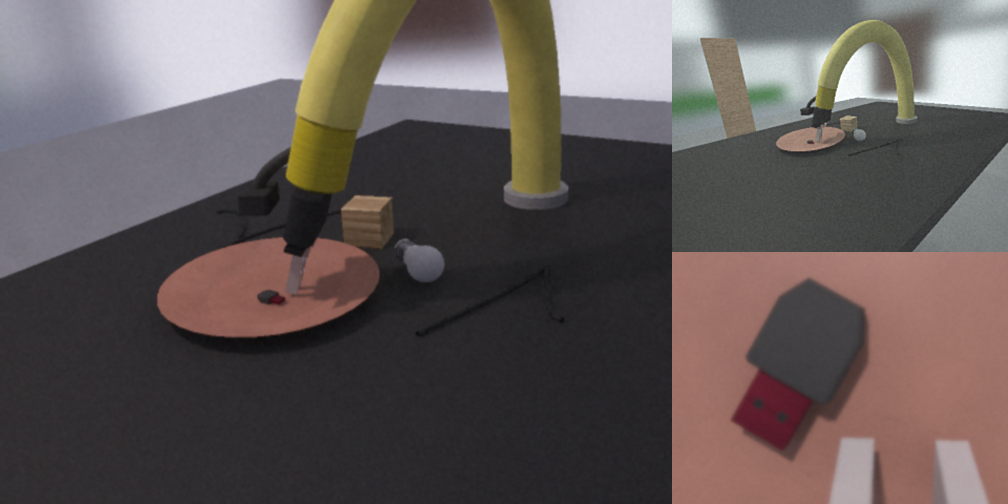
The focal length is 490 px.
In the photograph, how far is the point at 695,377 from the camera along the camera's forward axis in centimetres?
10.5

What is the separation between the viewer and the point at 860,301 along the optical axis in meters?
0.10

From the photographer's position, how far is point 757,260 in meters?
0.10

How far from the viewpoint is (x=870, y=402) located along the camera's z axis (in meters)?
0.10

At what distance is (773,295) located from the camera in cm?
10.2
